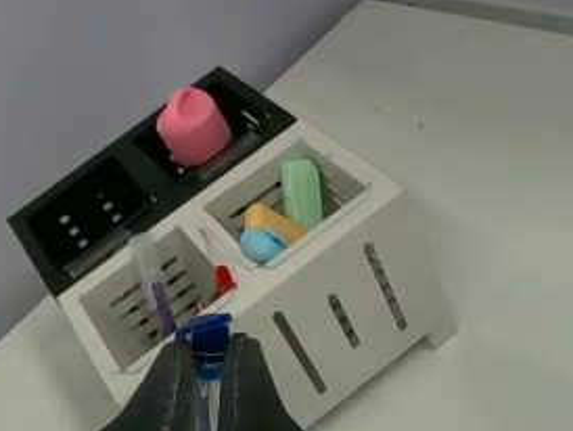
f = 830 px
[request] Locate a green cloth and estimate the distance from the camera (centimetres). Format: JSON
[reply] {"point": null, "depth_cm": null}
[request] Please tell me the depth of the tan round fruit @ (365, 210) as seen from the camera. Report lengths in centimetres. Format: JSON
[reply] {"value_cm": null}
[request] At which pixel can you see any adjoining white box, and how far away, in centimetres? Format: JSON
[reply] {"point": [346, 300], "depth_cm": 45.8}
